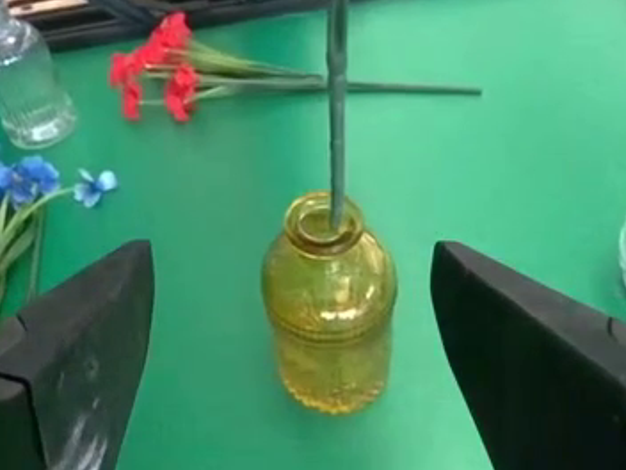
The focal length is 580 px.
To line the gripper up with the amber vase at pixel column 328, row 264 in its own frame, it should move 26 mm to the right and 71 mm down.
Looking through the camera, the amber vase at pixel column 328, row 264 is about 252 mm away.
